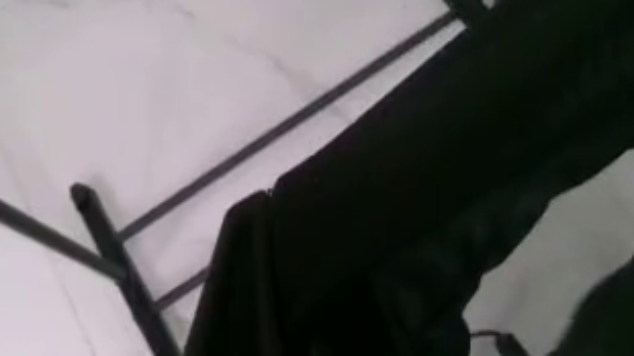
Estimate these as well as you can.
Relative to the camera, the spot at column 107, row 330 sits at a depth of 1036 mm.
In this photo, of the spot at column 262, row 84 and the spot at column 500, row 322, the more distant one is the spot at column 262, row 84.
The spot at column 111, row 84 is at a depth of 1214 mm.
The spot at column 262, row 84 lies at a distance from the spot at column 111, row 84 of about 291 mm.
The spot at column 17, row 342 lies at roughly 1046 mm from the camera.
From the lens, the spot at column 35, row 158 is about 1177 mm away.
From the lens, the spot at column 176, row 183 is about 1121 mm away.
